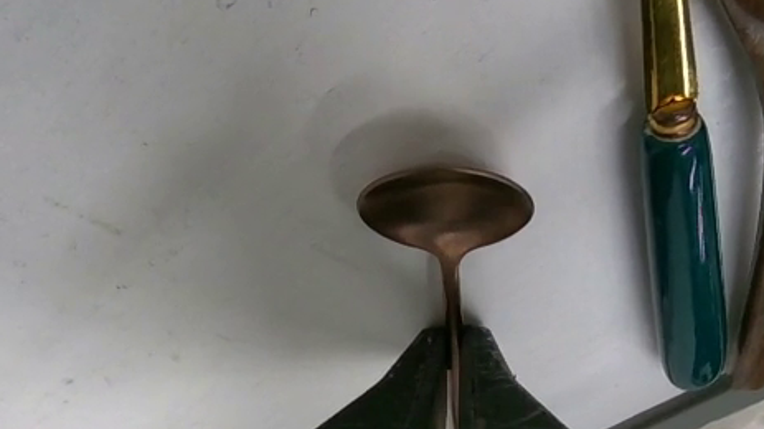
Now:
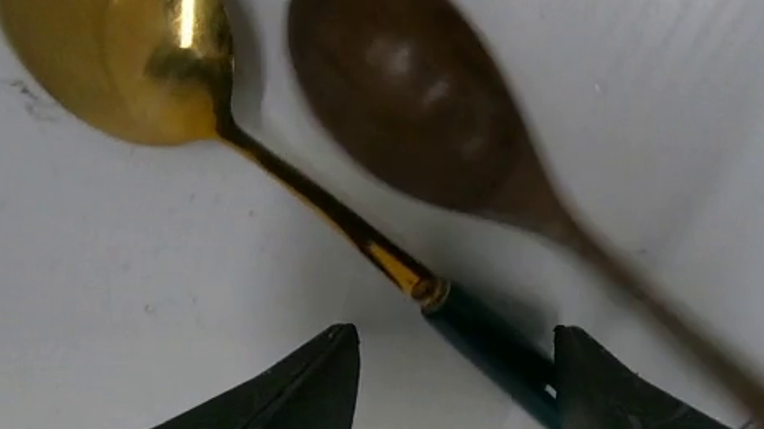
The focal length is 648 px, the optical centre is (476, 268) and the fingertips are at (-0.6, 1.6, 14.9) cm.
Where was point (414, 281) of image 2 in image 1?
[668, 97]
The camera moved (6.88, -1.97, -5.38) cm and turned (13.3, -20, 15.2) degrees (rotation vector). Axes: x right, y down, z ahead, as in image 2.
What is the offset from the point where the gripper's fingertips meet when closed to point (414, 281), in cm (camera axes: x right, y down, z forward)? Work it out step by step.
In image 1: (668, 97)
Lens distortion: small
With the camera's turn undone = (668, 97) rotated by (-13.3, 20, -15.2) degrees = (894, 154)
Shift in x = 894 - 414 = 480 px
Pixels from centre = 894 - 476 = 418 px
Depth = (focal length · move right - pixels from centre · move ahead) / shift = (648 · 6.88 - 418 · (-5.38)) / 480 = (4458.24 - (-2248.84)) / 480 = 6707.08 / 480 = 14.0 cm
Right of the camera = (x - centre x) · depth / focal length = (414 - 476) · 14.0 / 648 = -1.3 cm
Down from the camera = (y - centre y) · depth / focal length = (281 - 268) · 14.0 / 648 = 0.3 cm
Offset = (right, down, depth) - fingertips = (-1.3, 0.3, 14.0) - (-0.6, 1.6, 14.9) = (-0.7, -1.3, -0.9) cm
Would closing now pinch that exact spot? maybe
